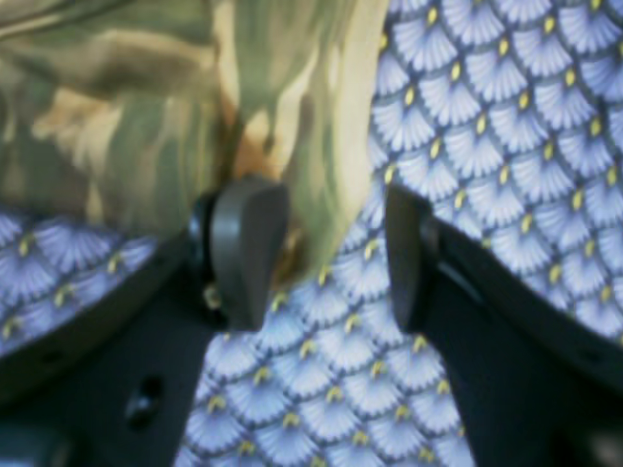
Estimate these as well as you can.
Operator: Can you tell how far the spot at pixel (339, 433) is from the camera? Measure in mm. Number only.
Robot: 191
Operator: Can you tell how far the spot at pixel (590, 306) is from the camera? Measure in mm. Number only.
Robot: 192
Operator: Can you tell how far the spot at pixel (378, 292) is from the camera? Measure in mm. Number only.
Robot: 184
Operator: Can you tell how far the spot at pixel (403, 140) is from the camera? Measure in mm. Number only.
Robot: 175
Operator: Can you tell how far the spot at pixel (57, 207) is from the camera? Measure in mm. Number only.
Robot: 162
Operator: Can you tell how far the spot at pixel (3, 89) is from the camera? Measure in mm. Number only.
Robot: 156
